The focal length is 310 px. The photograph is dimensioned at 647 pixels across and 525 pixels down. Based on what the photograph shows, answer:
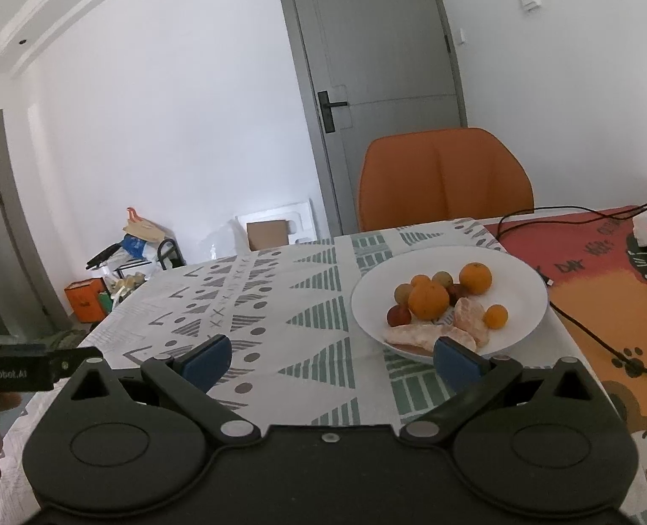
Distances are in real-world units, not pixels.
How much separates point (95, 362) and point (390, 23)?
1905 mm

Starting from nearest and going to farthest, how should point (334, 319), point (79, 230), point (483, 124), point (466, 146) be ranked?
point (334, 319) < point (466, 146) < point (483, 124) < point (79, 230)

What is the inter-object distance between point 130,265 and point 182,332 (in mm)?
1790

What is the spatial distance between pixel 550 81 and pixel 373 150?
699 millimetres

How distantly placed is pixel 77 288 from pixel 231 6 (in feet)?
7.667

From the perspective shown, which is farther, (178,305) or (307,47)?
(307,47)

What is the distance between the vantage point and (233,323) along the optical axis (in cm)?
40.0

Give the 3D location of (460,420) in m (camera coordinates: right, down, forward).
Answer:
(0.029, 0.034, 0.057)

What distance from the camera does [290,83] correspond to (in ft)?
5.036

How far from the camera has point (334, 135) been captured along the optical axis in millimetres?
1639

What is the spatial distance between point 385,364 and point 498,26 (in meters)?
1.380

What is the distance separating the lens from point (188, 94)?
5.156ft

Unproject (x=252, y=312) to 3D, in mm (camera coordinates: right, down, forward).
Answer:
(-95, 66, 411)

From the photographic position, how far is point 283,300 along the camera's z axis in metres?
0.423

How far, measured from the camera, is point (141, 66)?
4.860 feet

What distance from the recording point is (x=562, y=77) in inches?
25.27

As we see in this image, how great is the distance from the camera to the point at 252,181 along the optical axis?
1783 millimetres

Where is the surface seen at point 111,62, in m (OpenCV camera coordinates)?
(-1.447, -1.354, 1.451)

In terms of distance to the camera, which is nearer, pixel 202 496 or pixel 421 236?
pixel 202 496

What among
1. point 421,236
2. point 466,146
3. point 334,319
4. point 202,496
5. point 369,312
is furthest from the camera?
point 466,146

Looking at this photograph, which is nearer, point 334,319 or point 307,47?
point 334,319

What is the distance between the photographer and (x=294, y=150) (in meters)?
1.696

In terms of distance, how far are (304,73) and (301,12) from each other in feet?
1.280
